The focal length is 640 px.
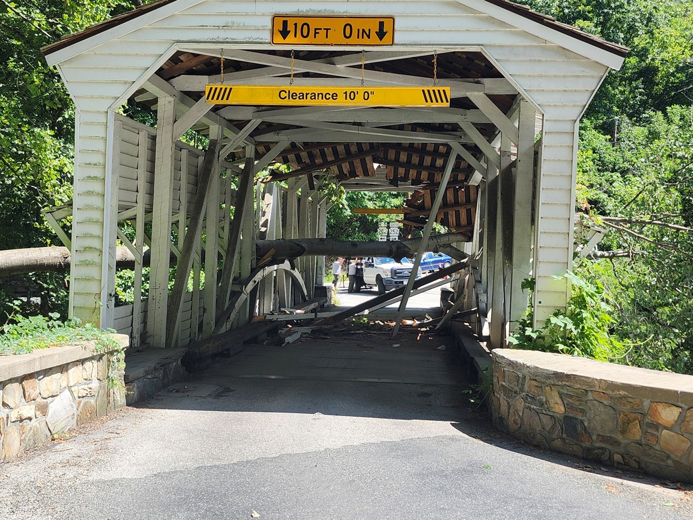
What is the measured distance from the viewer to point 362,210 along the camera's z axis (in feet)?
73.0

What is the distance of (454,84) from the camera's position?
8.10 metres

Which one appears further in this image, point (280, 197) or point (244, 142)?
point (280, 197)

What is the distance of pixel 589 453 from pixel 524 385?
31.3 inches

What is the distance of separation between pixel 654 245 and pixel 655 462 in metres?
5.51

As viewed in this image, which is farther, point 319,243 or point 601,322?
point 319,243

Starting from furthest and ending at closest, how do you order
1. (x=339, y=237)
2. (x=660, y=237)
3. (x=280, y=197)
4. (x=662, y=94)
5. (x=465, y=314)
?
1. (x=339, y=237)
2. (x=662, y=94)
3. (x=280, y=197)
4. (x=465, y=314)
5. (x=660, y=237)

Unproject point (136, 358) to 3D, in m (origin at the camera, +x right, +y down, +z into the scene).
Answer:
(-2.49, 1.17, 7.64)

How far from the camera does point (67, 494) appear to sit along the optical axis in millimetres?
4105

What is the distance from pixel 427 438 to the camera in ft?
18.7

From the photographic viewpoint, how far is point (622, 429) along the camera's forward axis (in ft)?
15.7

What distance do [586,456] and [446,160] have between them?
9340 millimetres

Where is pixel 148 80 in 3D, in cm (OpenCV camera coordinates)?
(-239, -217, 781)

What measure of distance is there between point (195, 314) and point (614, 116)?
25318mm

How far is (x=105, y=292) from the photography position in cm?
678

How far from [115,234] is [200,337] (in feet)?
12.2

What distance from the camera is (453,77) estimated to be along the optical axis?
8641 millimetres

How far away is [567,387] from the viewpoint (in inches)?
201

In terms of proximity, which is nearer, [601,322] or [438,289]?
[601,322]

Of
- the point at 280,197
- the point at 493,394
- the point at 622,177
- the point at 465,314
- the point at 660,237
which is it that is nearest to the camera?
the point at 493,394

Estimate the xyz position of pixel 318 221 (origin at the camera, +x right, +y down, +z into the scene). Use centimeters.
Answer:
(-87, -121, 2002)

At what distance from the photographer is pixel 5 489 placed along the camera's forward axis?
4102mm

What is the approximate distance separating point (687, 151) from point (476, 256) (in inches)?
185
